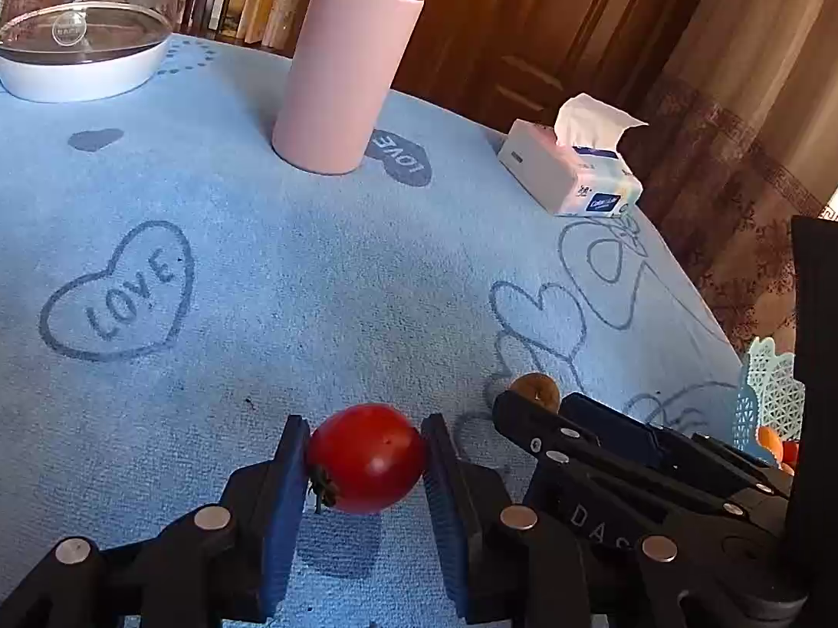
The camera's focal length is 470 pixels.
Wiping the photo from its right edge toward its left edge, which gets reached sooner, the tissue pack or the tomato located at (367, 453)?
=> The tissue pack.
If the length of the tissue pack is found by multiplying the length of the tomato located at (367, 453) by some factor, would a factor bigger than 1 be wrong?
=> No.
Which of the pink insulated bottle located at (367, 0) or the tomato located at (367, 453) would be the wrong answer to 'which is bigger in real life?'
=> The tomato.
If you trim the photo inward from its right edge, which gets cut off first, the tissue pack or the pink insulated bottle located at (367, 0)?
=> The tissue pack.
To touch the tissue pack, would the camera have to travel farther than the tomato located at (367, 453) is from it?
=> Yes.
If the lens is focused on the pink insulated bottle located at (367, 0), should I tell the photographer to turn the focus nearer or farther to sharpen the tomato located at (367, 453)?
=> Nearer.
